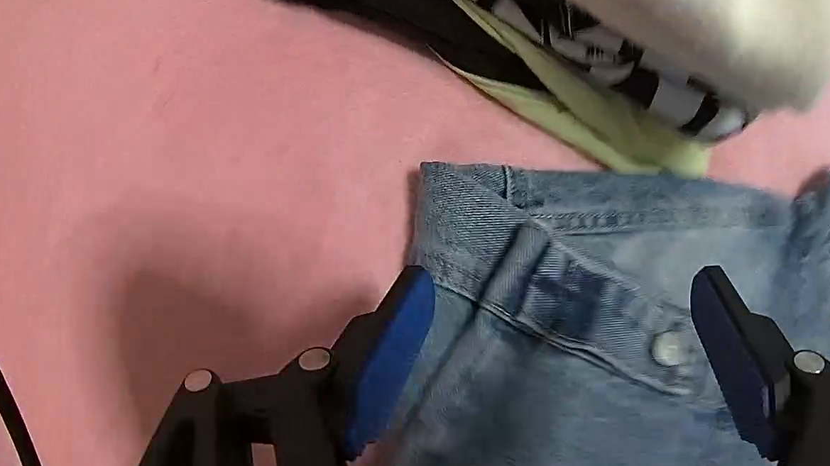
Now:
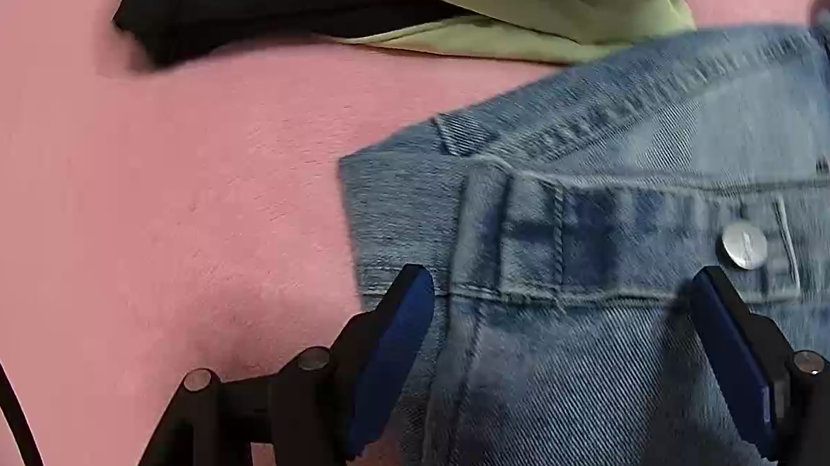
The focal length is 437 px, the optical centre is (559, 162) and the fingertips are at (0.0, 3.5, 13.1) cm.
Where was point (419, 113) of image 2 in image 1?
[490, 155]
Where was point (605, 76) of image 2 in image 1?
[629, 190]
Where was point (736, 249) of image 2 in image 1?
[664, 350]
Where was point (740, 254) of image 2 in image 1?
[664, 355]
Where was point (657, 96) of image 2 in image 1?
[656, 219]
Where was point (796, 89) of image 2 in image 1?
[755, 250]
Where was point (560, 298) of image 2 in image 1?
[552, 339]
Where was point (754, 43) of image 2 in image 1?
[741, 204]
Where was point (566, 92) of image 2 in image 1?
[599, 191]
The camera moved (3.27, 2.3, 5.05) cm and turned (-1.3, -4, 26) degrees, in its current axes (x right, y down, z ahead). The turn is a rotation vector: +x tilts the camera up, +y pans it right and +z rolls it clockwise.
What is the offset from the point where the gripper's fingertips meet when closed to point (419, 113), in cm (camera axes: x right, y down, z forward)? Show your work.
In image 1: (490, 155)
Lens distortion: small
Without the rotation = (490, 155) rotated by (1.3, 4, -26) degrees = (522, 169)
Parallax in x = 522 − 419 = 103 px
Pixels from centre = 522 − 559 = -37 px
Depth = (focal length × move right − pixels from centre × move ahead) / parallax = (437 × 3.27 − (-37) × 5.05) / 103 = (1428.99 − (-186.85)) / 103 = 1615.84 / 103 = 15.7 cm
Right of the camera ≈ -5.2 cm
Down from the camera ≈ -1.8 cm
From the fingertips = (right, down, depth) − fingertips = (-5.2, -1.8, 15.7) − (0.0, 3.5, 13.1) = (-5.2, -5.3, 2.6) cm
Between the fingers? no
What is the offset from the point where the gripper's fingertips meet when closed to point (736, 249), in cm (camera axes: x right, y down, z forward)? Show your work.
In image 1: (664, 350)
Lens distortion: too large to triangulate
Estimated depth ≈ 13.9 cm
Right of the camera ≈ 6.1 cm
Down from the camera ≈ 3.0 cm
From the fingertips = (right, down, depth) − fingertips = (6.1, 3.0, 13.9) − (0.0, 3.5, 13.1) = (6.1, -0.5, 0.8) cm
Between the fingers? no
